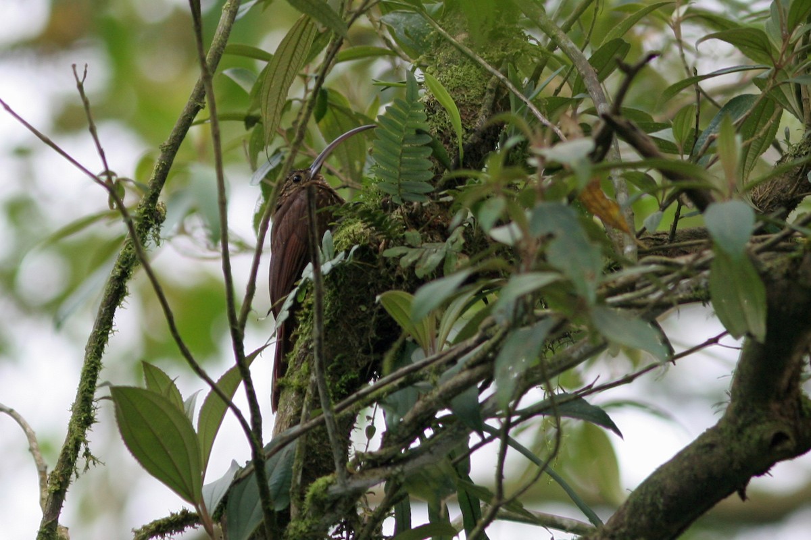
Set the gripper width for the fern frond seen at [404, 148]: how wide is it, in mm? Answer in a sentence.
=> The physical width of the fern frond seen at [404, 148] comes out to 41 mm.
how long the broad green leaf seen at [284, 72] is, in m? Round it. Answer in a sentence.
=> At its longest, the broad green leaf seen at [284, 72] measures roughly 0.10 m.
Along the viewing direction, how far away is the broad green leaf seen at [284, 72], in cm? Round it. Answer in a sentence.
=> The broad green leaf seen at [284, 72] has a depth from the camera of 85 cm.
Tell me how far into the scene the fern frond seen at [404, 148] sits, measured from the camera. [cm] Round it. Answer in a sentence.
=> The estimated depth of the fern frond seen at [404, 148] from the camera is 84 cm.
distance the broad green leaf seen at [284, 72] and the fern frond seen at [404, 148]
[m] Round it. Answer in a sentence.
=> From the broad green leaf seen at [284, 72] to the fern frond seen at [404, 148] it is 0.10 m.
